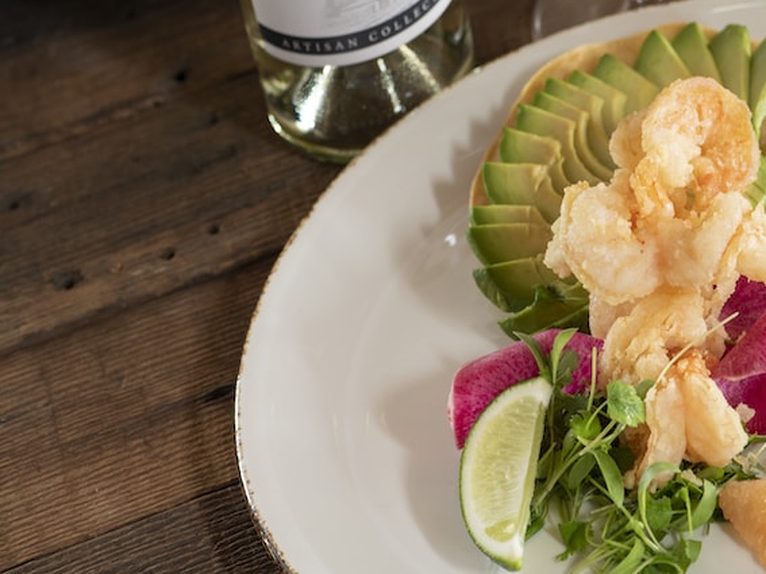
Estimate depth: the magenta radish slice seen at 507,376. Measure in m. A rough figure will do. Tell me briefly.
It's roughly 0.75 m from the lens.

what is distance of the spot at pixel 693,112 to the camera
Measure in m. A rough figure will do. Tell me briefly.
The spot at pixel 693,112 sits about 0.73 m away.

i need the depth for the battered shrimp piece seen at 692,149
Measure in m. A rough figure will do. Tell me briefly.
About 0.73 m.

